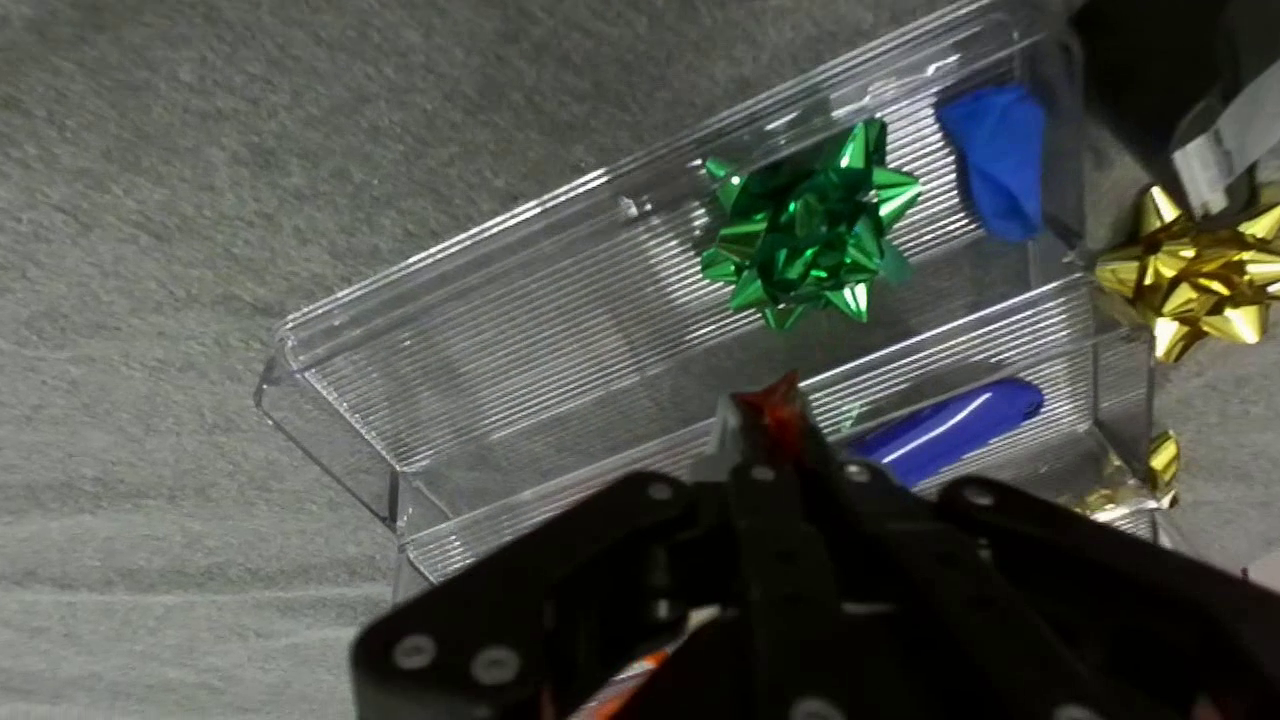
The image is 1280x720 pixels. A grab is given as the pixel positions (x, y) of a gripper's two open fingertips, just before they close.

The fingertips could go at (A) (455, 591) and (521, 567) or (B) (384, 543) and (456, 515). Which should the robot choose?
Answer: B

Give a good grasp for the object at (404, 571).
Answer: [[390, 542], [452, 517]]

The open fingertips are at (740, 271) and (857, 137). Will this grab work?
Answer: No

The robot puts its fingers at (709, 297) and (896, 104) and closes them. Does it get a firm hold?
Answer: Yes

